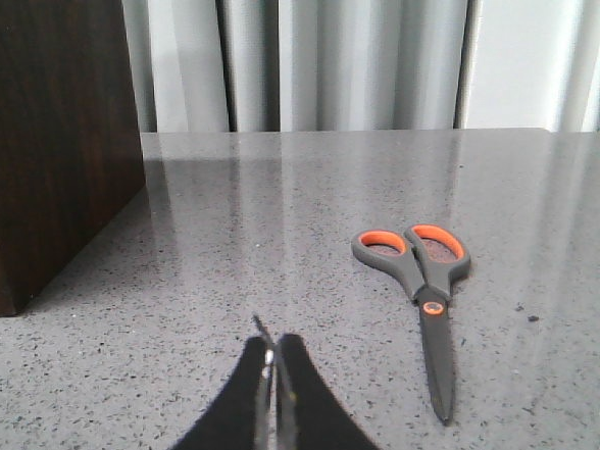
**Question:** how far r the fingers from the scissors located at (x=425, y=276)
In millimetres, please. A rough figure will do. Answer in a sentence.
**Answer:** Measured at the fingertips, my distance to the scissors located at (x=425, y=276) is 221 mm.

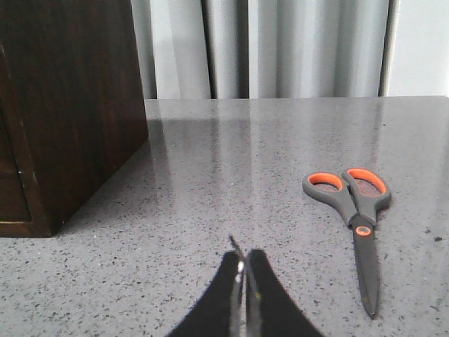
**Question:** how far r the fingers from the scissors located at (x=357, y=222)
In millimetres, please. A rough figure will do. Answer in a sentence.
**Answer:** Measured at the fingertips, my distance to the scissors located at (x=357, y=222) is 198 mm.

